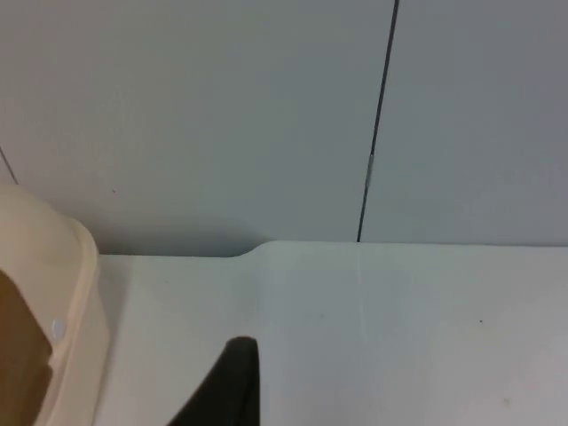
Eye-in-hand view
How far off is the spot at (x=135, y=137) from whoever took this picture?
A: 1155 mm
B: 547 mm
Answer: B
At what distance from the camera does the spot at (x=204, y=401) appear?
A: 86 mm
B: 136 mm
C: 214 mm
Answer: A
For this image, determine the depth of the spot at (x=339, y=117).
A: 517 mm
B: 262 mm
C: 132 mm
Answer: A
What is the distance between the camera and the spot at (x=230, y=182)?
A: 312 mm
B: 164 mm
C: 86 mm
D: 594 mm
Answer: D
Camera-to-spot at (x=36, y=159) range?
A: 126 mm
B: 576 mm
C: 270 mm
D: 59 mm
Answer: B
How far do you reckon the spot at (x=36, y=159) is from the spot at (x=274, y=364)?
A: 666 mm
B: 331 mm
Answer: B
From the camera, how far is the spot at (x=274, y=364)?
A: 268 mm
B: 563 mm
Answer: B
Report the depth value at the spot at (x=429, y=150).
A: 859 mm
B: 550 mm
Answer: B
